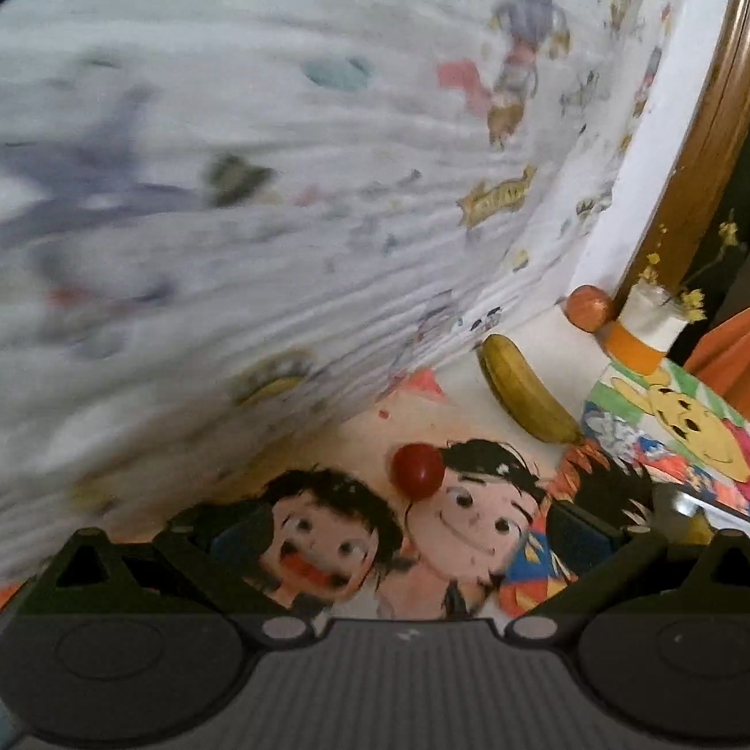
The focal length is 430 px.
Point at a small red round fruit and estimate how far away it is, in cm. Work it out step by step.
Pixel: (417, 471)
Endpoints: (407, 444), (427, 497)
Span in pixels = sqrt((427 - 407)^2 + (497 - 444)^2) = 57 px
True span: about 3.1 cm
Depth = focal length * true span / span in pixels = 430 * 3.1 / 57 = 23.4 cm
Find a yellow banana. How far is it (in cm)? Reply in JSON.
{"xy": [527, 393], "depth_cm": 31.7}
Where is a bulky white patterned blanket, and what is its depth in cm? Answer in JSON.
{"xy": [204, 231], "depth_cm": 9.3}
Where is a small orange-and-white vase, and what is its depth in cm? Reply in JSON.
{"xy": [645, 332], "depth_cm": 45.1}
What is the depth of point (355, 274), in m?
0.150
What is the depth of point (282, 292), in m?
0.128
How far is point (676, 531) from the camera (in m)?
0.270
